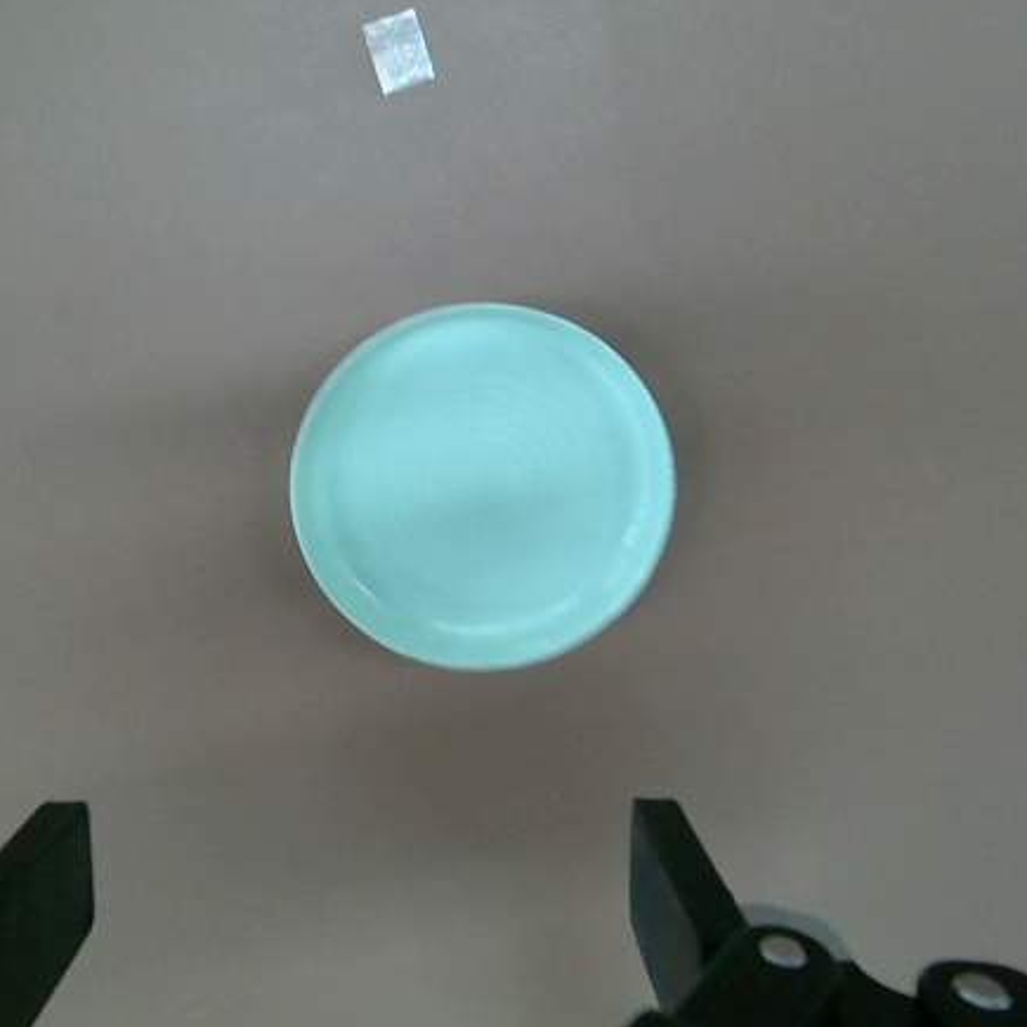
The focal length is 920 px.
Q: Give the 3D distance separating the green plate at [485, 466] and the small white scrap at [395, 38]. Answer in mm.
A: 197 mm
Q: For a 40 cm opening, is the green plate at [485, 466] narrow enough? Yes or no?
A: yes
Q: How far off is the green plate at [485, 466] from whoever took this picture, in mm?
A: 449 mm
